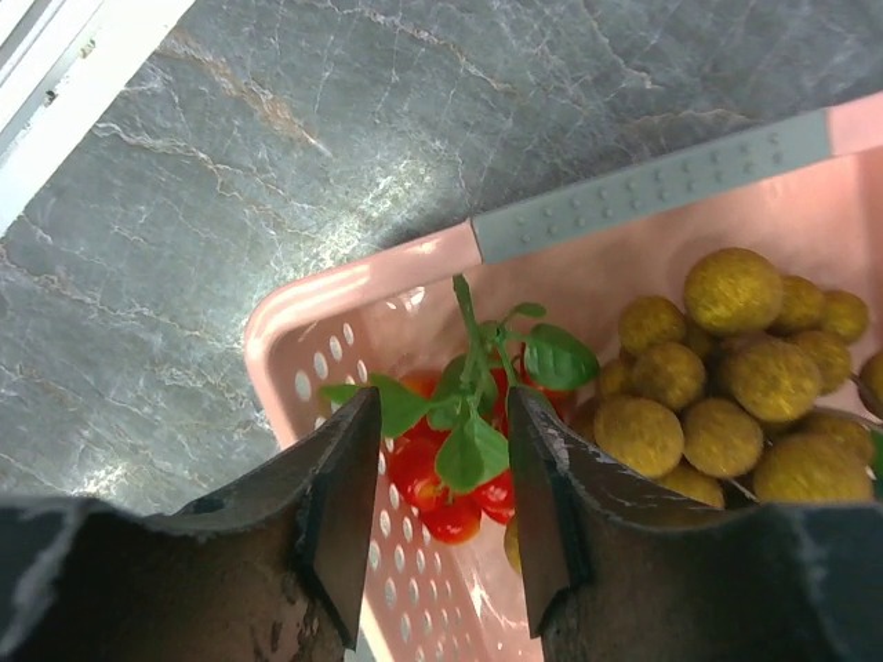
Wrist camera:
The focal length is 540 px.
How far should you strafe to line up with the pink basket at <789, 189>?
[1] left: 0.126 m
[2] right: 0.126 m
Answer: [2] right: 0.126 m
If the hand keeps moving straight where it points, how far until the fingertips are level with the pink basket at <789, 189>?
[1] 0.127 m
[2] 0.081 m
Answer: [2] 0.081 m
